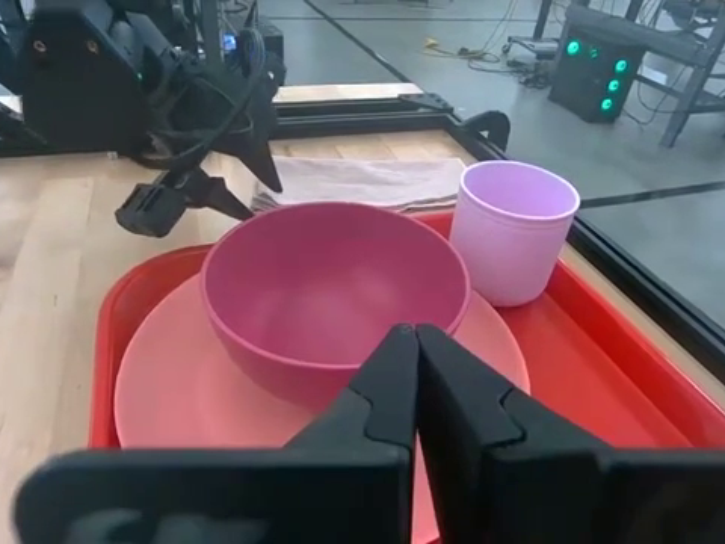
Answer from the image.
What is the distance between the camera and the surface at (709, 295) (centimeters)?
180
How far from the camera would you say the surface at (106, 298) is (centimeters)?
33
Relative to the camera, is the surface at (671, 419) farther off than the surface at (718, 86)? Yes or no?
No
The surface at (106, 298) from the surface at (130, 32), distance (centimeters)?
17
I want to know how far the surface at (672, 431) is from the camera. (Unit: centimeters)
30
